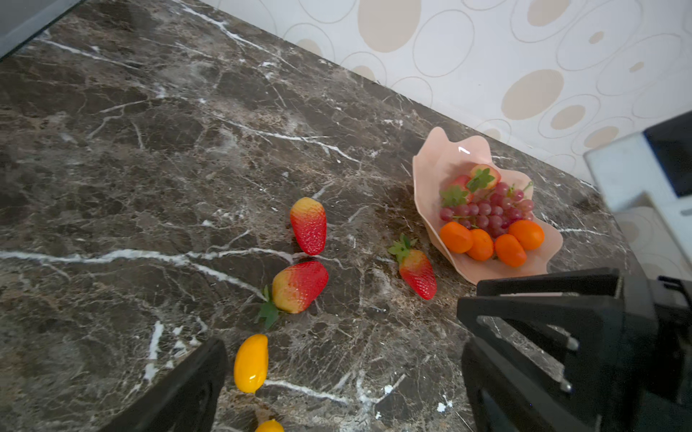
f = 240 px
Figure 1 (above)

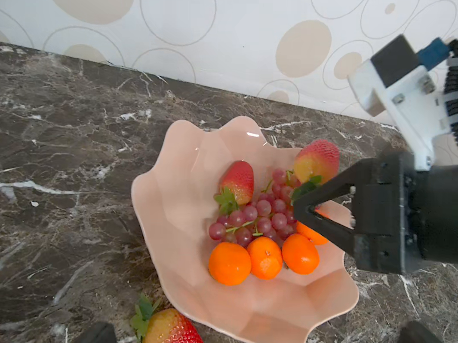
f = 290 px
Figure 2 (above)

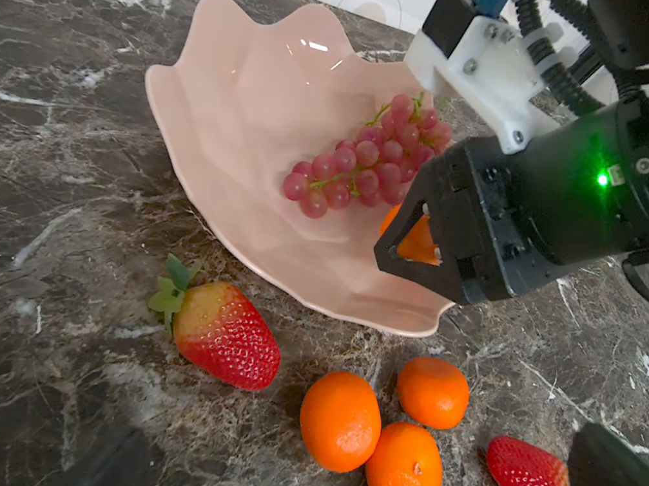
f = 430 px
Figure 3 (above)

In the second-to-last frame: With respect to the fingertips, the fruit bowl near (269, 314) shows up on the right side of the frame.
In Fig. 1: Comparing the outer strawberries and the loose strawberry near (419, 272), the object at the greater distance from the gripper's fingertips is the loose strawberry.
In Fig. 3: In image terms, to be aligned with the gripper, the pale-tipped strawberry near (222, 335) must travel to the right.
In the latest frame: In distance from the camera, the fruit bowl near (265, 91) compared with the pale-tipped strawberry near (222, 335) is farther.
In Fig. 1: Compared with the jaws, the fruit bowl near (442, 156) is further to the right in the image.
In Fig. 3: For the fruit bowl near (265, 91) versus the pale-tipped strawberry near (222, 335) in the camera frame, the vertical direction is up.
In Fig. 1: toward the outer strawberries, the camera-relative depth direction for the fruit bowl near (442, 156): closer
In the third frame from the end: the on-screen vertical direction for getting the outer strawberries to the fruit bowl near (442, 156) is up
